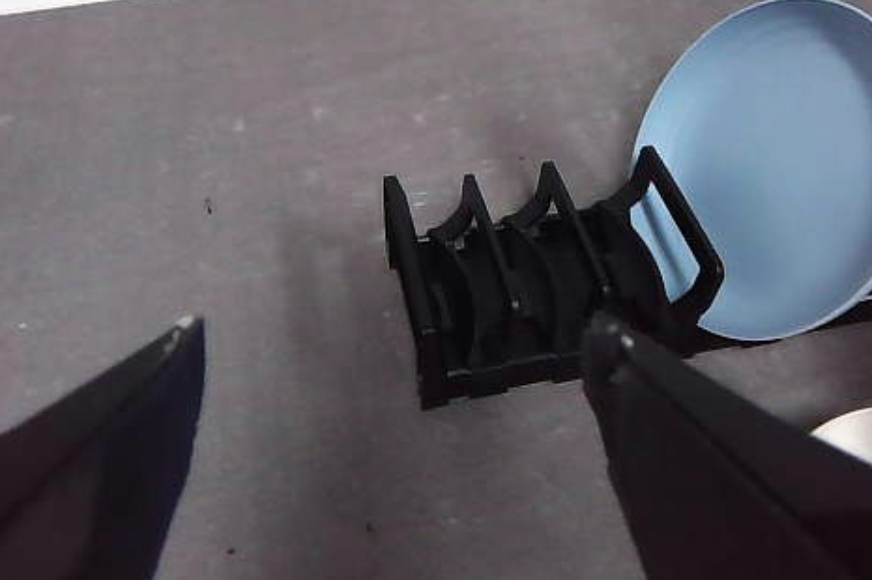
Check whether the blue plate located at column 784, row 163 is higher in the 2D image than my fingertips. yes
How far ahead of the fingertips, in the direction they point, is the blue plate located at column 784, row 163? 14.1 inches
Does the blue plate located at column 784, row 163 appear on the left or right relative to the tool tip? right
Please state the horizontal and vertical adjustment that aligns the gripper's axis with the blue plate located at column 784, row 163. right 9.0 inches, down 3.9 inches
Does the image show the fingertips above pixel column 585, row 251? no
